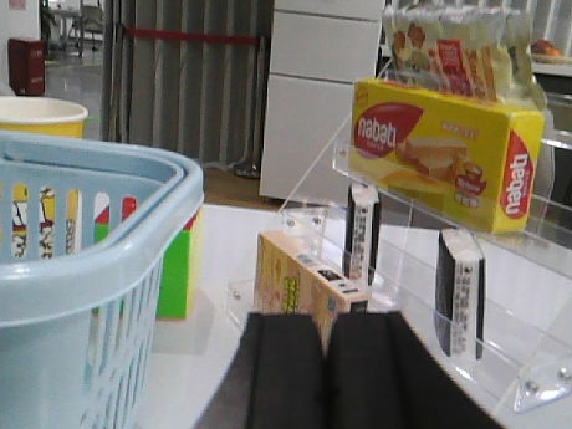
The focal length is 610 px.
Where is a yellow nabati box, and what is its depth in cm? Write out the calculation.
Location: (458, 154)
Endpoints: (431, 208), (452, 94)
Size in pixels = √((452 − 431)² + (208 − 94)²) = 116 px
Real size ≈ 9.4 cm
Distance = focal length × real size ÷ size in pixels = 610 × 9.4 ÷ 116 = 49.4 cm
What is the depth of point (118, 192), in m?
0.423
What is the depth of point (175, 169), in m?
0.399
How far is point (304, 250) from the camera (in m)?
0.546
